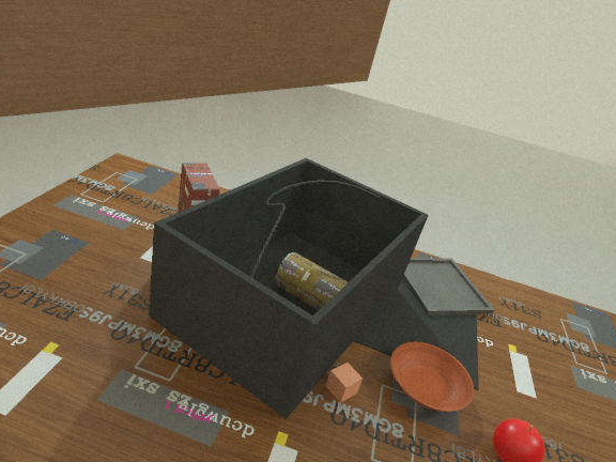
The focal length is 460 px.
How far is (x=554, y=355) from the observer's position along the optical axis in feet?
2.764

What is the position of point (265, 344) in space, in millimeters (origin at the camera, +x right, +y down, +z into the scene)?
(-53, 141, 576)

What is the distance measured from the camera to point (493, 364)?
78.8 cm

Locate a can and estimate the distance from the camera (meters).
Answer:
(307, 280), 0.765 meters

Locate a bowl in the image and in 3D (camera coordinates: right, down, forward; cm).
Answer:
(431, 376), at (18.8, 22.4, 72.2)

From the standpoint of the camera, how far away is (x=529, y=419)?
2.309 feet

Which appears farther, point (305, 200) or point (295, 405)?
point (305, 200)

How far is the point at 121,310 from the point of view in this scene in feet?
2.297

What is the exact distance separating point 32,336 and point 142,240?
0.272 meters

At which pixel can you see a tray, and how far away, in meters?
(444, 288), 0.934 meters

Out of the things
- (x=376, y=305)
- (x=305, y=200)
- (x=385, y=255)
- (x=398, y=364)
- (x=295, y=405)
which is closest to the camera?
(x=295, y=405)

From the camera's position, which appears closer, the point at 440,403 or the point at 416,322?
the point at 440,403

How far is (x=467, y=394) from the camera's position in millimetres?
683

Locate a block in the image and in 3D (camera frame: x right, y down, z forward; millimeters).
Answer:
(343, 382), at (48, 207, 640)

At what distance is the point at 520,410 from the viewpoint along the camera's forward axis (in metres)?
0.716

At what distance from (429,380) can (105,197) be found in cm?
71.1

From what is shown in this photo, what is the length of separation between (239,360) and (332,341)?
0.126 m

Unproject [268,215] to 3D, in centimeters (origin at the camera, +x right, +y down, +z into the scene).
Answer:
(-7.4, -2.9, 86.2)

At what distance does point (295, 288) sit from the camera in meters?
0.774

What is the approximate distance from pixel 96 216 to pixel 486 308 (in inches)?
30.17

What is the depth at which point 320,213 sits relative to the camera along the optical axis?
92.3cm
